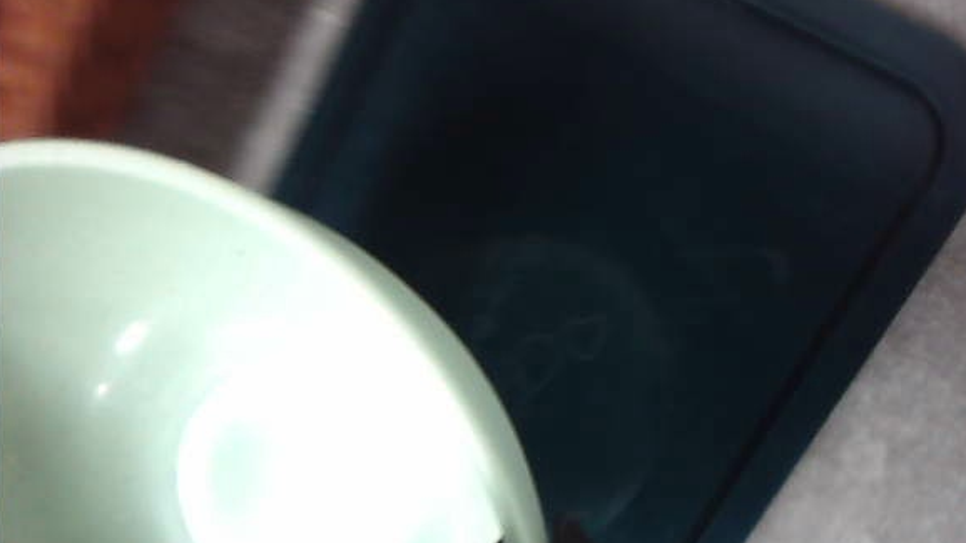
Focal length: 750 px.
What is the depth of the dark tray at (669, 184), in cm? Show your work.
True size ≈ 15.9 cm
Edges: (356, 29), (859, 364)
Size in the image = √((859 − 356)² + (364 − 29)²) = 604 px
Depth = focal length × true size / size in the image = 750 × 15.9 / 604 = 19.7 cm
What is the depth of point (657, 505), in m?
0.201
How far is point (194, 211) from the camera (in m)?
0.120
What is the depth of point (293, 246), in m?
0.097
